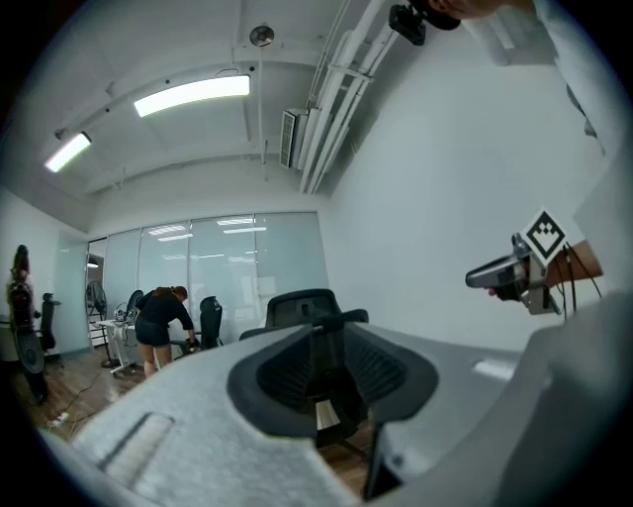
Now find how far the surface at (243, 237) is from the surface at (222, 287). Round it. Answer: 1.0 m
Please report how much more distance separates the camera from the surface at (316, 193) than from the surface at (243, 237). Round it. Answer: 0.7 m
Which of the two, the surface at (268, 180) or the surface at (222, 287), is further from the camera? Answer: the surface at (268, 180)
